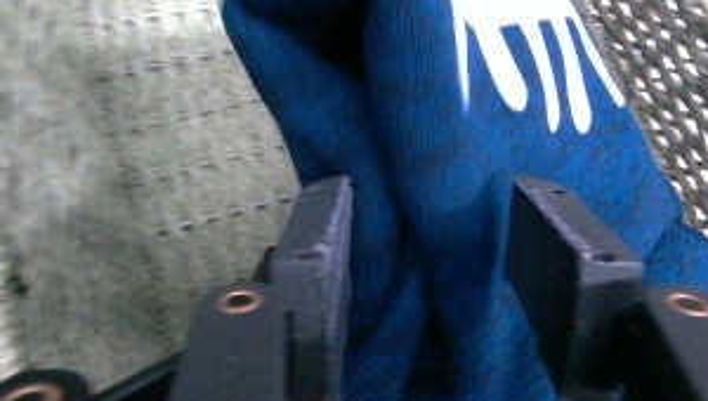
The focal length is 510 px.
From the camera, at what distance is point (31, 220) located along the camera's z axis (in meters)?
0.134

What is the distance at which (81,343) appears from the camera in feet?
0.465

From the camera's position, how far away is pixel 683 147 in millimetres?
241

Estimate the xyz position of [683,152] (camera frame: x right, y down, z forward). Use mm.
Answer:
(163, -24, 242)

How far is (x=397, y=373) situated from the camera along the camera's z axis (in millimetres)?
114

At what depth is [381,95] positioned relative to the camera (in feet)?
0.351

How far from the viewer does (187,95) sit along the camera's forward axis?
0.777 feet

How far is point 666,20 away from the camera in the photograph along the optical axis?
9.04 inches

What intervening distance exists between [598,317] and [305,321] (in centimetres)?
4.3

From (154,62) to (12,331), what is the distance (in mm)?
157

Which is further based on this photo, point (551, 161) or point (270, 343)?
point (551, 161)

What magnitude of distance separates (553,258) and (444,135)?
3.6 cm

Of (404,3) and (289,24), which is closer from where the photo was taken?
(404,3)

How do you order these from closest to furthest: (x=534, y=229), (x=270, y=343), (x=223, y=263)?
1. (x=270, y=343)
2. (x=534, y=229)
3. (x=223, y=263)

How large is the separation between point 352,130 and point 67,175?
10.0 centimetres

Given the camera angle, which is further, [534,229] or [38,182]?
[38,182]

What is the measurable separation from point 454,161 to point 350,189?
0.023 meters

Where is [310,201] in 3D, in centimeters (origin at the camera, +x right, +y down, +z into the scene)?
(-0.8, 0.0, 9.6)

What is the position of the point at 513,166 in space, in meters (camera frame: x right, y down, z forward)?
(0.041, -0.009, 0.130)

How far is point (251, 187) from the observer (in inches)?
9.13

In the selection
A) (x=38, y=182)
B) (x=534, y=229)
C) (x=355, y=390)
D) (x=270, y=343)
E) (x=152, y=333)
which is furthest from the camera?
(x=152, y=333)

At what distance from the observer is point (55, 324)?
0.130 meters

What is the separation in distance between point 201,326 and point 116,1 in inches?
8.87
